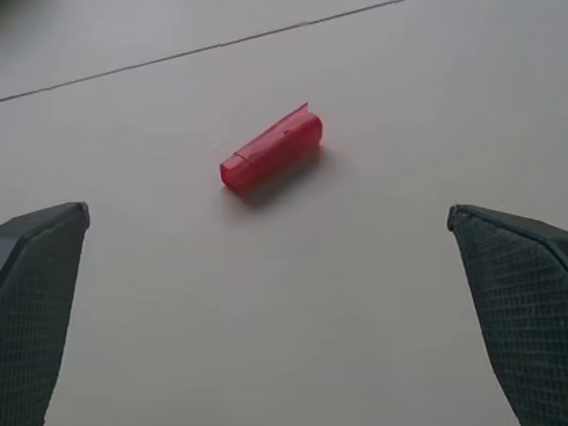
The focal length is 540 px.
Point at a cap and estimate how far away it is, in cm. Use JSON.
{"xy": [270, 151], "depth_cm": 16.6}
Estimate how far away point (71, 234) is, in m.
0.09
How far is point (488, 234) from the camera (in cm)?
8.9
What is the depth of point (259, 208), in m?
0.16
